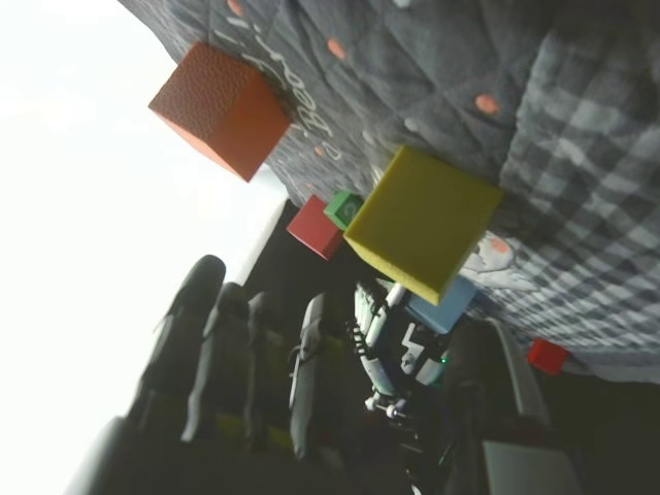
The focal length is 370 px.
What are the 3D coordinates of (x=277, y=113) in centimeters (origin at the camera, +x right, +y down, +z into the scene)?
(-3.9, -10.7, 22.8)

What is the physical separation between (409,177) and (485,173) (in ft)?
0.105

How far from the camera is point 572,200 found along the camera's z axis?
0.417ft

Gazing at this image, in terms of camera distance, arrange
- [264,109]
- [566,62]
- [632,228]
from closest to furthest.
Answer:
[566,62] → [632,228] → [264,109]

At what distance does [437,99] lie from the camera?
0.407ft

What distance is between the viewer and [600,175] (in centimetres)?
10.8

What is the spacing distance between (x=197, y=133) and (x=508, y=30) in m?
0.165

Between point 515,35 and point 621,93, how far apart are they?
0.096 ft

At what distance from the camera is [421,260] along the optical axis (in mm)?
154

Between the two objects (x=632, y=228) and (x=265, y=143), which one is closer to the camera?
(x=632, y=228)

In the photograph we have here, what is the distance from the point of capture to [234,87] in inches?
7.75

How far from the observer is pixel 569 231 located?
0.146 meters

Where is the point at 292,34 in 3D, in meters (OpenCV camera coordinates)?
(-0.019, -0.101, 0.142)

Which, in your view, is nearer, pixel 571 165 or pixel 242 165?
pixel 571 165

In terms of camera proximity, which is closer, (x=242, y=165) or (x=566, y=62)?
(x=566, y=62)

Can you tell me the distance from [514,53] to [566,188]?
5.5 centimetres

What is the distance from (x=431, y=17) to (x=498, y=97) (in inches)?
1.20

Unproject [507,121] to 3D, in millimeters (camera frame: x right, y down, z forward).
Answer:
(54, -52, 113)

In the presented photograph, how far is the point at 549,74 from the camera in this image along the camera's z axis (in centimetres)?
9.0

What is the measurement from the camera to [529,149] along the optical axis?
118 millimetres

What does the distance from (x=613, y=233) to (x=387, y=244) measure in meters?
0.087

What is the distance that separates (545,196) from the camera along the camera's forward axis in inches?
5.33

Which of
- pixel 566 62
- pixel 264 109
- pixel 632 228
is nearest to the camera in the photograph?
pixel 566 62
